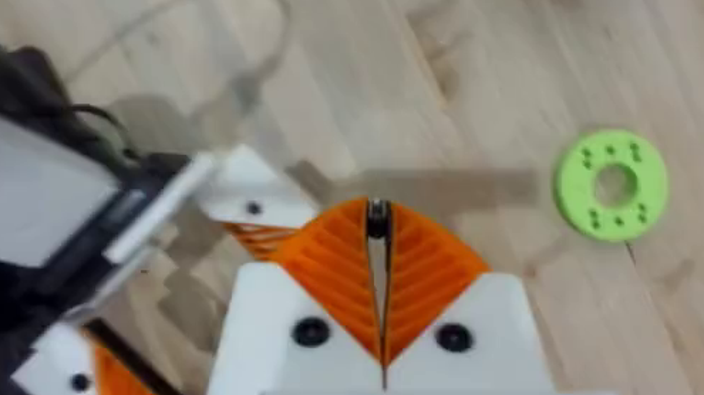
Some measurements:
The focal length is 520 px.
Is the surface at (74, 172) nearer the camera than the surface at (259, 22), or is it the reverse? Return JSON. Answer: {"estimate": "surface at (74, 172)"}
How far away does the surface at (509, 262) sit from the point where this was shot (cm)? Return JSON. Answer: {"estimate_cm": 44.0}
In terms of distance to the camera, which is greater: the surface at (586, 385) or the surface at (131, 253)? Return JSON. Answer: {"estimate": "surface at (586, 385)"}
I'd like the distance from the camera to the surface at (481, 70). (Unit: cm) Return JSON. Answer: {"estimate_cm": 43.5}
How far is the surface at (80, 245) from where the picture was taken (cm)? Return JSON. Answer: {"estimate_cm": 25.7}
Please estimate how far the surface at (259, 22) lies from the surface at (509, 262). (Unit: cm) Return JSON. Answer: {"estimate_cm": 29.5}
